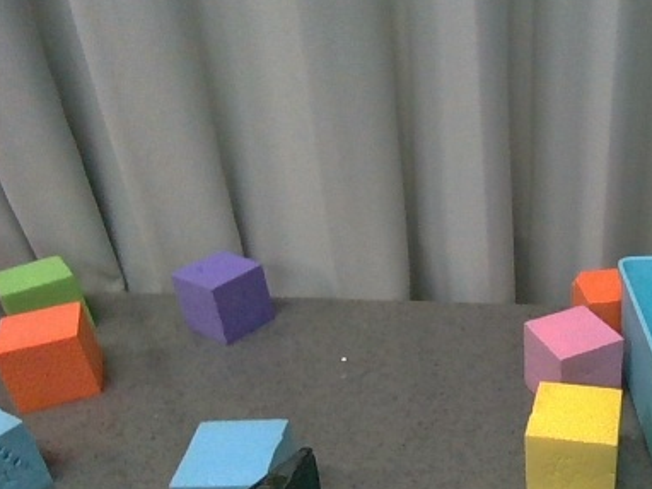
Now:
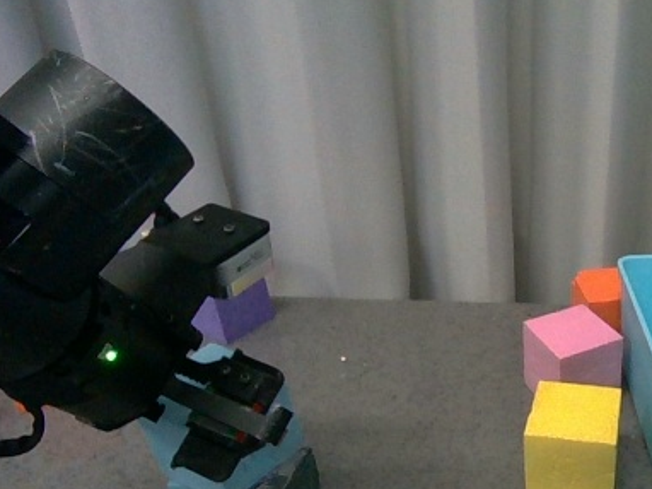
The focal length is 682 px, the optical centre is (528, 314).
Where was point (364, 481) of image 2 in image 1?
[365, 481]
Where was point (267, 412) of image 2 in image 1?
moved
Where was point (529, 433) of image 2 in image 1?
[530, 434]
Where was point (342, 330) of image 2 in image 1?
[342, 331]
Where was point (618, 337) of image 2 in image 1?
[619, 338]
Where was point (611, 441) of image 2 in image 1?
[612, 442]
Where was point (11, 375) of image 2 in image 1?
moved
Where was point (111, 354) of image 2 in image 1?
moved
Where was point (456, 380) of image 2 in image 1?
[457, 380]
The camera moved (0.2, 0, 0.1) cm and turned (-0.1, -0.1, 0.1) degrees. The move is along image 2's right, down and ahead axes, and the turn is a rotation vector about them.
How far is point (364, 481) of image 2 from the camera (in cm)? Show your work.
In image 1: (365, 481)
Lens distortion: small
With the camera's turn undone = (365, 481) rotated by (0.1, 0.1, -0.1) degrees = (367, 480)
Disparity in x = 367 - 364 = 3 px, too small to triangulate
Depth by eye: about 48.3 cm
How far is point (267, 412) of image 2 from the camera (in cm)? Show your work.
In image 1: it moved, so can't triangulate
Depth by eye: about 34.6 cm
